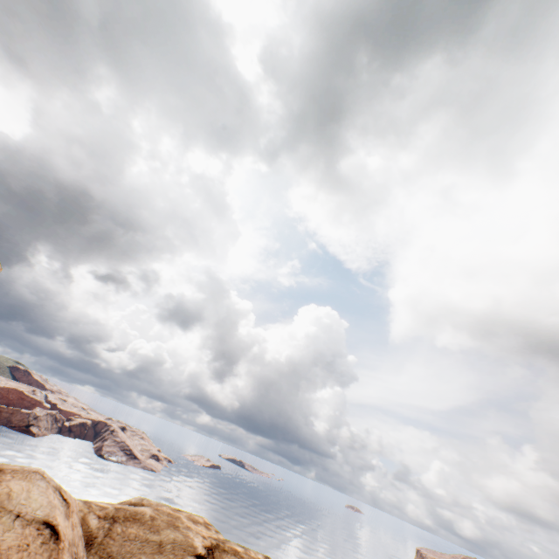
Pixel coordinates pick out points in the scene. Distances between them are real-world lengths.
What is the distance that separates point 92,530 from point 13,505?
274 cm

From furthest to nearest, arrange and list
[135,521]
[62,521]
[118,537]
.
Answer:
[135,521] > [118,537] > [62,521]

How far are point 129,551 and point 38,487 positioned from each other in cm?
251

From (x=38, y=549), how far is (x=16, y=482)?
3.77 feet

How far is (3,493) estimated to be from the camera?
137 inches

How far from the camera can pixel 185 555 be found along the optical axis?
506 cm

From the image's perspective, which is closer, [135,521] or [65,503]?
[65,503]

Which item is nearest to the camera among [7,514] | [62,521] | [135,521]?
[7,514]

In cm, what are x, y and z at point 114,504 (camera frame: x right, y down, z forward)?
(-375, 512, 636)

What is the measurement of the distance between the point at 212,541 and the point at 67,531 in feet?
10.6

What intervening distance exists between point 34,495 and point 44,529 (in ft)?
2.02

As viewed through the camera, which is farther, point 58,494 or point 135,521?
point 135,521

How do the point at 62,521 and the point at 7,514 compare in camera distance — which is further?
the point at 62,521

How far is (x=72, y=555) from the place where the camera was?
11.7ft

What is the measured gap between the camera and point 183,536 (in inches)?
224

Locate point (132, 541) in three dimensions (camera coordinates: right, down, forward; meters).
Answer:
(-2.83, 5.05, 5.38)

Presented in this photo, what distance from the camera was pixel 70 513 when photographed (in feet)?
13.5

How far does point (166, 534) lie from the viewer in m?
5.66

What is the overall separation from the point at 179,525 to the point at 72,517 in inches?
112

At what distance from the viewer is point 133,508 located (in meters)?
6.19

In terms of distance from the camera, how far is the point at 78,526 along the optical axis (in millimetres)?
4188

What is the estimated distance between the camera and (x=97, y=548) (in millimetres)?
4996

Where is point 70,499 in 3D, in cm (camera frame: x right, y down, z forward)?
(-332, 348, 443)
